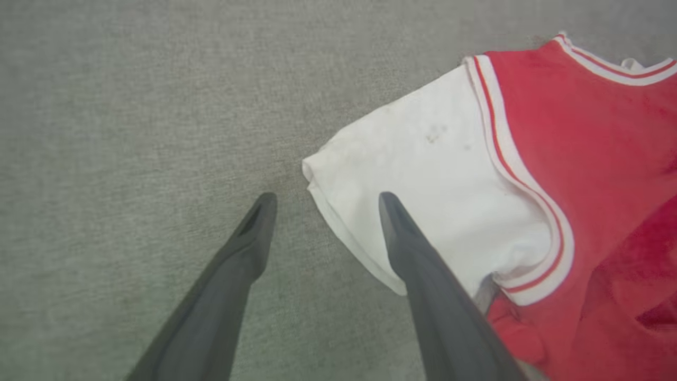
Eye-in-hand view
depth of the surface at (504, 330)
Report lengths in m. 0.131 m
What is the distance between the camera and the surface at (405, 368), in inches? 4.9 in
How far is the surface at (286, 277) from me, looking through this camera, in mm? 117 mm
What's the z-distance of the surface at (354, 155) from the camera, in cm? 13.7 cm
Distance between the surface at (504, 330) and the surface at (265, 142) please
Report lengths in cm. 15.8 cm
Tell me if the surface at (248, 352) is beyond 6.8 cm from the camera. yes
